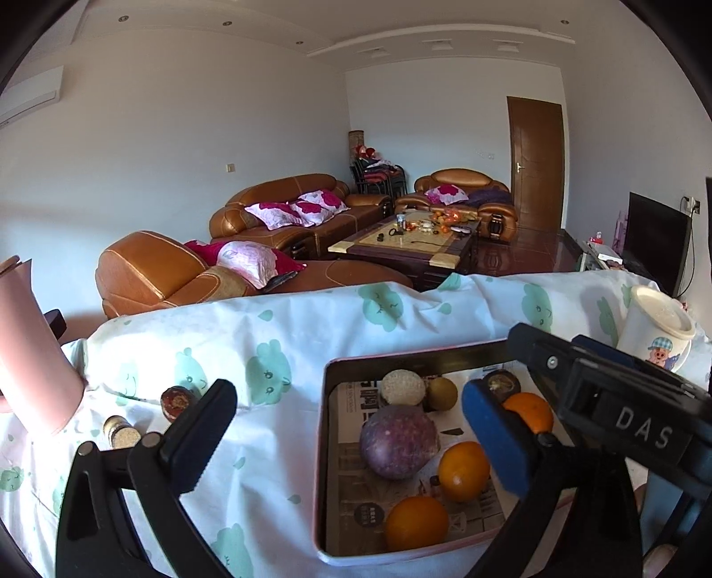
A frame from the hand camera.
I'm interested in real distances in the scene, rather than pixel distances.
How much distance lies between the point at 478,505 and the point at 152,155, point to point? No need to be exact.
Answer:
~264 centimetres
How much distance separates the camera from the point at 360,369? No need to be exact.
Answer:
~22 centimetres
Is the point at 302,517 at a shallower depth than the point at 152,155?
Answer:
yes
